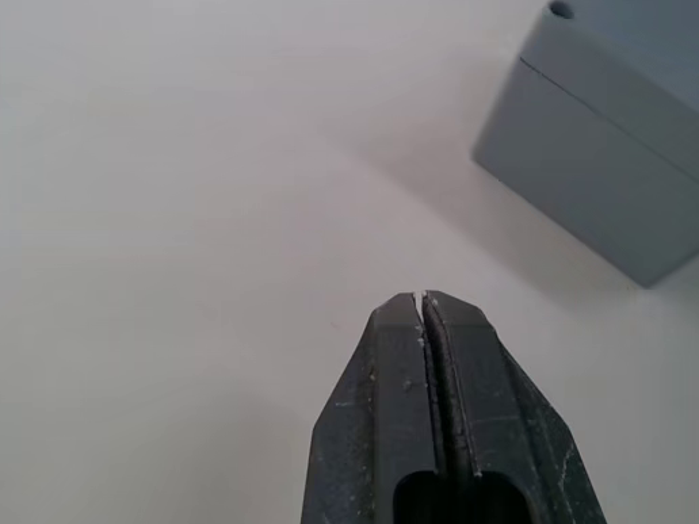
### How far is the box at (612, 187) from where the picture was taken?
A. 499 millimetres B. 288 millimetres C. 167 millimetres D. 862 millimetres
C. 167 millimetres

### In this picture, how far from the camera is point (469, 280)?
A. 166 millimetres B. 333 millimetres C. 665 millimetres D. 83 millimetres
A. 166 millimetres

### Compute the depth of point (585, 37) in camera coordinates.
A. 145 millimetres B. 100 millimetres
A. 145 millimetres

### what is distance of point (518, 397) to the camera
A. 143 millimetres B. 65 millimetres
B. 65 millimetres

### Based on this photo, what's the distance between point (692, 165) and the box at (612, 187)?
A. 4 millimetres B. 13 millimetres C. 7 millimetres D. 24 millimetres
D. 24 millimetres

### How much distance separates the camera from point (692, 165)?
A. 147 millimetres B. 271 millimetres
A. 147 millimetres

### From where this photo was taken, how far away is point (618, 232)?
A. 175 millimetres B. 281 millimetres
A. 175 millimetres

